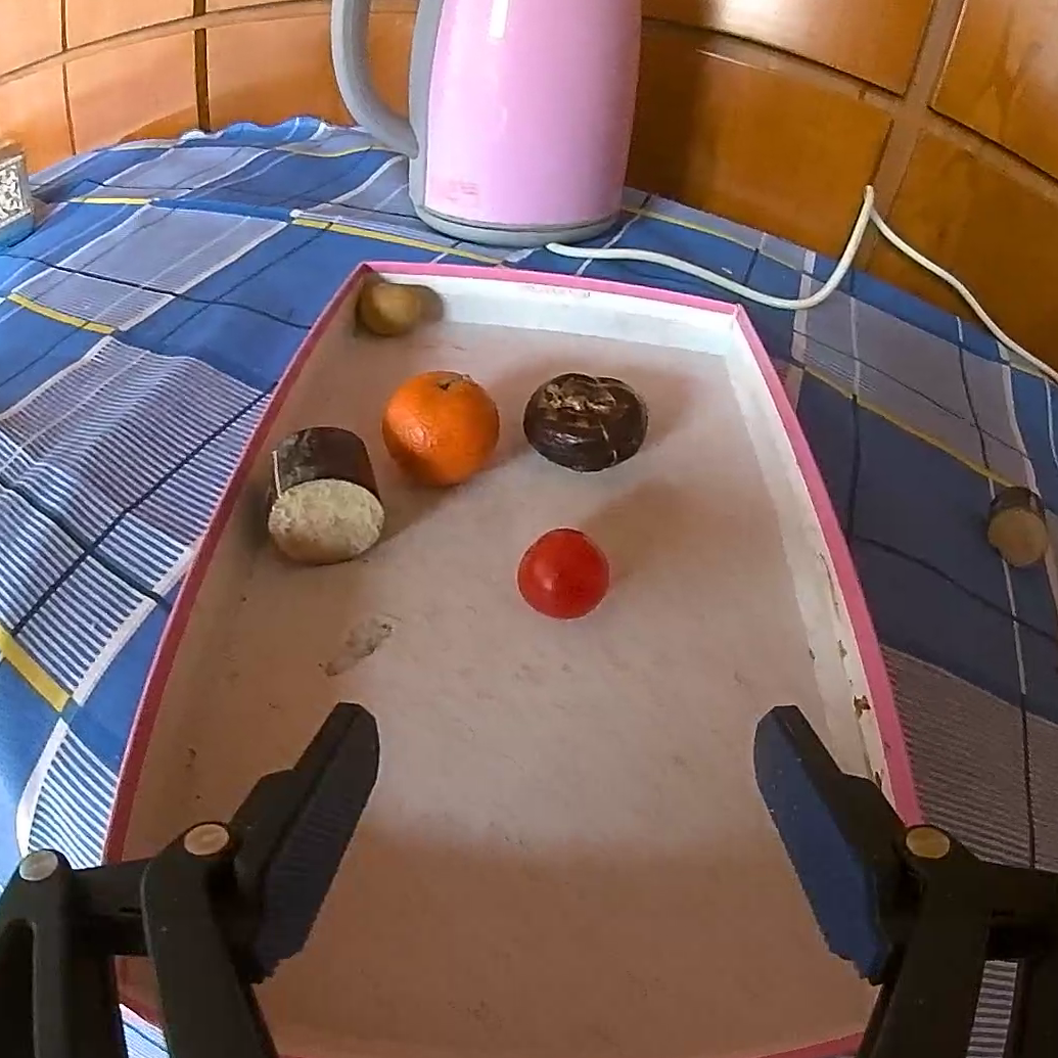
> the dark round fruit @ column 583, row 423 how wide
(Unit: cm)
4.5
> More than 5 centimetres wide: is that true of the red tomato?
no
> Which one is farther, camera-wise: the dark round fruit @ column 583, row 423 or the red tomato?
dark round fruit
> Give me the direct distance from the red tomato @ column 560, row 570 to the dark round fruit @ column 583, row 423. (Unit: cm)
6.5
